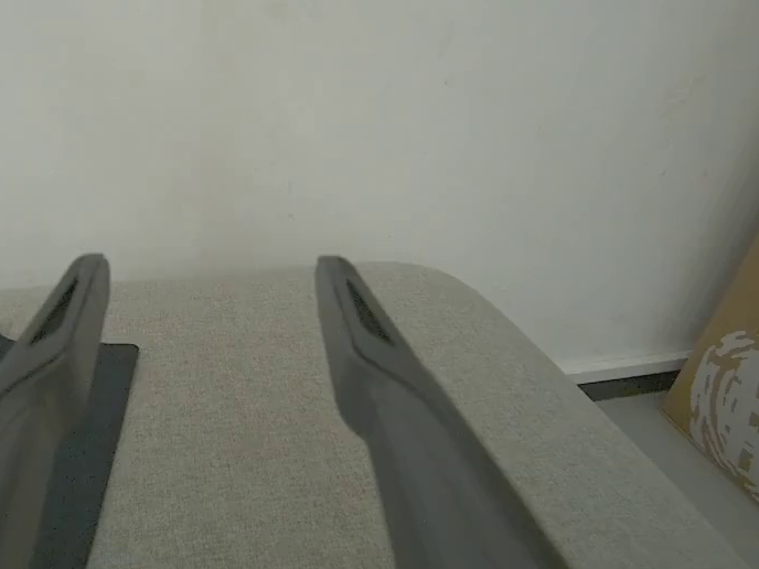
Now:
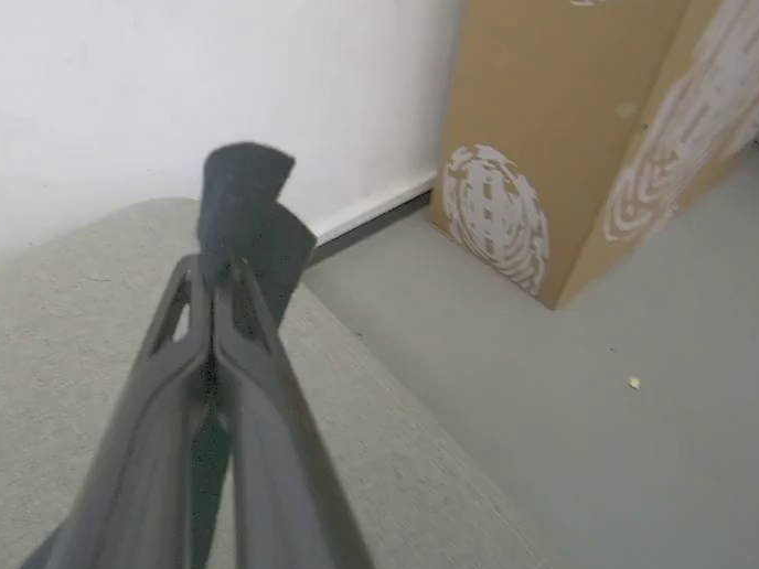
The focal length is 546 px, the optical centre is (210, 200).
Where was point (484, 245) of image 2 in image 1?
[739, 458]
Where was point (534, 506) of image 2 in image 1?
out of view
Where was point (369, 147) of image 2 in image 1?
[619, 297]
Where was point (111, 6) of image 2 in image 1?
[430, 55]
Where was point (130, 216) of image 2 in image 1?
[385, 269]
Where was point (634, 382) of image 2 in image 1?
out of view
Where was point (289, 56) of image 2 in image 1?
[577, 165]
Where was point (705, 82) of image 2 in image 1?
out of view
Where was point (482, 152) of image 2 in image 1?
out of view
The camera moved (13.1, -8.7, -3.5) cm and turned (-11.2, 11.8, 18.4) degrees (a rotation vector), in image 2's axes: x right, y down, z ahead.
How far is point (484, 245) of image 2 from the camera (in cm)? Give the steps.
Match in image 1: (739, 458)
Lens distortion: too large to triangulate
Depth ≈ 81.9 cm
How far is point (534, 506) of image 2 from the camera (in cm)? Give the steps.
Match in image 1: out of view, so can't triangulate
Depth ≈ 56.9 cm
